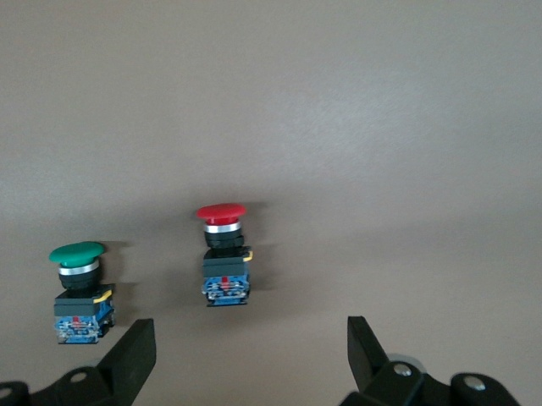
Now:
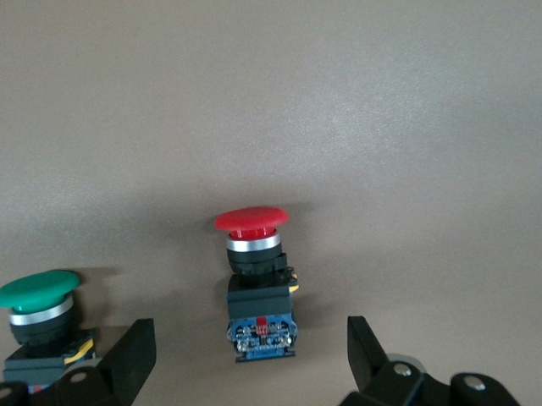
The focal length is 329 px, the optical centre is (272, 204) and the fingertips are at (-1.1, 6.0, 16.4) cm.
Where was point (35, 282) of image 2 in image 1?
[74, 249]
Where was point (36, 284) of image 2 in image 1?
[75, 250]
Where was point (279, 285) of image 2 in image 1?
[238, 256]
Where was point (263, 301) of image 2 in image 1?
[226, 266]
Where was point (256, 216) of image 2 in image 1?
[224, 210]
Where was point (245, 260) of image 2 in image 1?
[215, 239]
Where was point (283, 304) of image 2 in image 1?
[240, 269]
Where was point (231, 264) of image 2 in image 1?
[206, 241]
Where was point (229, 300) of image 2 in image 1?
[204, 265]
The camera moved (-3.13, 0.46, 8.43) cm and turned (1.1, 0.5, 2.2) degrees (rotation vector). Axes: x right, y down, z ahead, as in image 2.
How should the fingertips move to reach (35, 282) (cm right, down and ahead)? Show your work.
In image 1: (74, 249)
Lens distortion: small
With the camera's turn undone = (74, 249) rotated by (-1.1, -0.5, -2.2) degrees = (71, 263)
Parallax in x = 71 − 35 = 36 px
Pixels from centre = 71 − 272 = -201 px
Depth = (focal length × move right − pixels from centre × move ahead) ÷ parallax = (329 × (-3.13) − (-201) × 8.43) ÷ 36 = (-1029.77 − (-1694.43)) ÷ 36 = 664.66 ÷ 36 = 18.5 cm
Right of the camera ≈ -13.5 cm
Down from the camera ≈ 4.4 cm
From the fingertips = (right, down, depth) − fingertips = (-13.5, 4.4, 18.5) − (-1.1, 6.0, 16.4) = (-12.4, -1.6, 2.1) cm
Is that point where the fingertips would close? no
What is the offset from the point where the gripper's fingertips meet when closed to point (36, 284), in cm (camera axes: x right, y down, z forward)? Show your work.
In image 1: (75, 250)
Lens distortion: small
With the camera's turn undone = (75, 250) rotated by (-1.1, -0.5, -2.2) degrees = (73, 264)
Parallax in x = 73 − 36 = 37 px
Pixels from centre = 73 − 272 = -199 px
Depth = (focal length × move right − pixels from centre × move ahead) ÷ parallax = (329 × (-3.13) − (-199) × 8.43) ÷ 37 = (-1029.77 − (-1677.57)) ÷ 37 = 647.8 ÷ 37 = 17.5 cm
Right of the camera ≈ -12.7 cm
Down from the camera ≈ 4.4 cm
From the fingertips = (right, down, depth) − fingertips = (-12.7, 4.4, 17.5) − (-1.1, 6.0, 16.4) = (-11.6, -1.6, 1.1) cm
Is that point where the fingertips would close? no
